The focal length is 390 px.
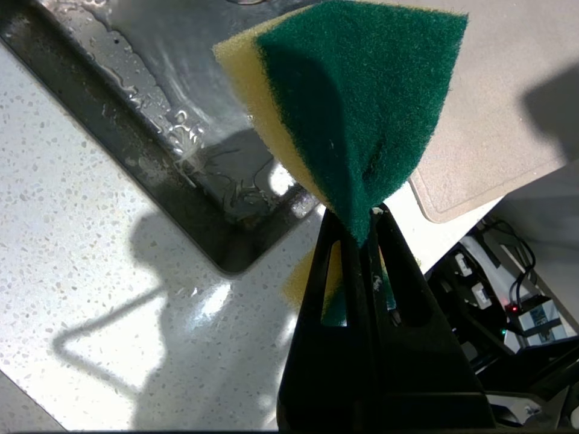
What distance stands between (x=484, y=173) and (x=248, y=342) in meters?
0.232

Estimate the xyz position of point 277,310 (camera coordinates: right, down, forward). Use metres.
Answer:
(-0.009, 0.072, 0.304)

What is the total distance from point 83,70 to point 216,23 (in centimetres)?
17.5

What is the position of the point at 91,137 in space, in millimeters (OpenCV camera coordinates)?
(-143, -58, 298)

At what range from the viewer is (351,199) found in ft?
0.296

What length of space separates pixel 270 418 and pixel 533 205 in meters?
0.817

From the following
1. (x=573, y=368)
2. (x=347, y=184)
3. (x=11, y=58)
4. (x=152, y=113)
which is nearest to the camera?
(x=347, y=184)

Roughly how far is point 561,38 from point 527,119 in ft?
0.277

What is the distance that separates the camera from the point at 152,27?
51.4cm

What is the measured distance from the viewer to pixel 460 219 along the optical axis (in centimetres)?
31.0

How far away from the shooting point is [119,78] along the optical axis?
1.683ft

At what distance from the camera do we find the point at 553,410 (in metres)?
0.320

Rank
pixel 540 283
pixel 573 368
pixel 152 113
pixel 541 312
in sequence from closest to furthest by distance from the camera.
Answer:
pixel 573 368, pixel 152 113, pixel 541 312, pixel 540 283

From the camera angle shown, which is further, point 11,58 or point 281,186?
point 281,186

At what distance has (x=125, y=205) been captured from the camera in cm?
29.5

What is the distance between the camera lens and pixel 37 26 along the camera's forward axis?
0.499 meters

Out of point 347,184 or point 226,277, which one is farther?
point 226,277

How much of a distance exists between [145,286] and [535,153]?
0.330 metres

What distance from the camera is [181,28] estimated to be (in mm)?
515

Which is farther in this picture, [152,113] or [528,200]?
[528,200]

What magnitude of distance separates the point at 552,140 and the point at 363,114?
0.318m

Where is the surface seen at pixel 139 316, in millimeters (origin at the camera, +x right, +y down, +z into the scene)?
(-109, 73, 296)

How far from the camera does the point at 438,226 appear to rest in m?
0.310
